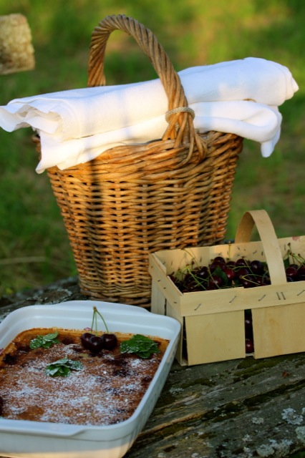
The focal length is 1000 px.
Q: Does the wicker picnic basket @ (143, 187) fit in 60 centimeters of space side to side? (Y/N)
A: Y.
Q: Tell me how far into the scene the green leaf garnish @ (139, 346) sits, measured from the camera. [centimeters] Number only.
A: 130.3
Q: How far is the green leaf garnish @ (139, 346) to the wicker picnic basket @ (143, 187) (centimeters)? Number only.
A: 23.6
